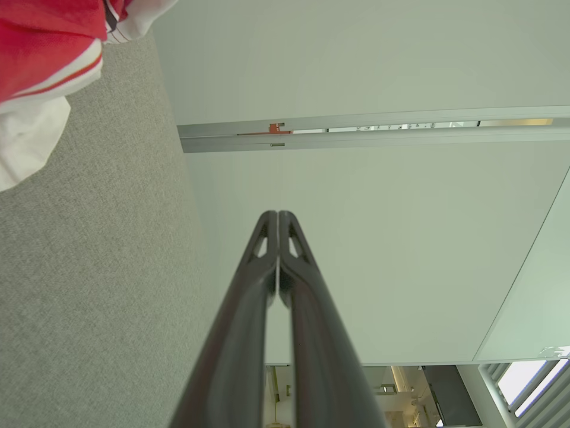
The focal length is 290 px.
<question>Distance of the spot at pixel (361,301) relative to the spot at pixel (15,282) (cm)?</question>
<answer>98.0 cm</answer>
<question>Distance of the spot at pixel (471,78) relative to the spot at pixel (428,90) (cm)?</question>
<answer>8.8 cm</answer>
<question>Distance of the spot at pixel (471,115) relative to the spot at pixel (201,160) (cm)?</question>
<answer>64.6 cm</answer>
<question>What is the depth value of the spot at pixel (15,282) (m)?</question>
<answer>0.142 m</answer>
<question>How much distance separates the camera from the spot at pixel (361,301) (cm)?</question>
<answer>100.0 cm</answer>
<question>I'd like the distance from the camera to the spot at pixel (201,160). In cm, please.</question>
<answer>74.4 cm</answer>
